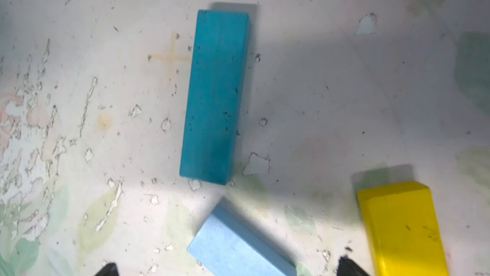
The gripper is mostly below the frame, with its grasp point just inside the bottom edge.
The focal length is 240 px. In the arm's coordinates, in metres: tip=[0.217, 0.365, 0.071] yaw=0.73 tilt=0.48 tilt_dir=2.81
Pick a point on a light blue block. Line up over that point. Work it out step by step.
Light blue block: pixel (241, 263)
Spot straight below the gripper: (250, 211)
Gap right in the image ~ -0.003 m
Gap up in the image ~ -0.024 m
Image right, in the arm's axes = (cos(yaw), sin(yaw)) = (cos(0.73), sin(0.73)) = (0.745, 0.667)
Image up, in the arm's axes = (-sin(yaw), cos(yaw)) = (-0.667, 0.745)
Move = gap right * image right + gap up * image up = -0.003 * (0.745, 0.667) + (-0.024) * (-0.667, 0.745) = (0.014, -0.020) m
Target = tip + move = (0.217, 0.365) + (0.014, -0.020) = (0.231, 0.345) m
Distance to move = sqrt(0.014**2 + (-0.020)**2) = 0.024 m
Already lined up (within 0.02 m)? 0.024 >= 0.02, so no
